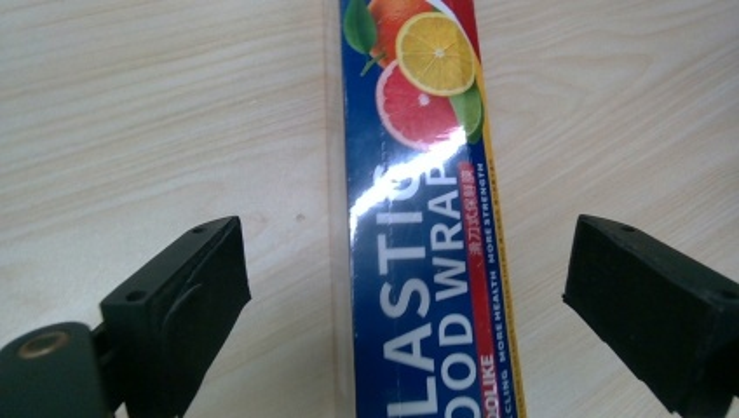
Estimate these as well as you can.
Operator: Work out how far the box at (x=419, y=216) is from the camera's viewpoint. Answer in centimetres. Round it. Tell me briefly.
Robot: The camera is separated from the box at (x=419, y=216) by 11 centimetres.
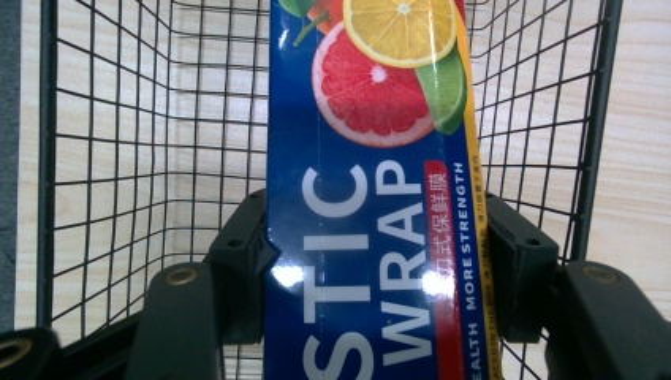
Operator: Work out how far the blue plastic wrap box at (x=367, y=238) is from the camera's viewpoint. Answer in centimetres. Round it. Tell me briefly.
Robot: The camera is separated from the blue plastic wrap box at (x=367, y=238) by 6 centimetres.
